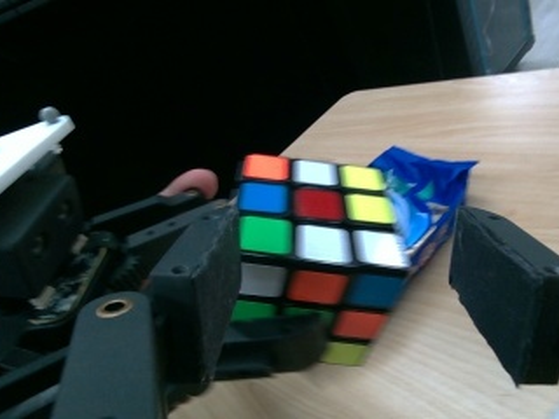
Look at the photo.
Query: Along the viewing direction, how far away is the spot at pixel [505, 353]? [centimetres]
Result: I'd estimate 7.4 cm.
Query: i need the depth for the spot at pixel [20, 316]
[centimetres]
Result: Roughly 14.7 cm from the viewpoint.
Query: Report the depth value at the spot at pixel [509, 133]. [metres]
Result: About 0.369 m from the camera.
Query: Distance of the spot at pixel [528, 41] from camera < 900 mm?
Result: no
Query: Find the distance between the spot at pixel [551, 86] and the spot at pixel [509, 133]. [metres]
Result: Estimated: 0.091 m.
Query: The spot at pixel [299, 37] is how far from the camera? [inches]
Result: Looks like 46.2 in.
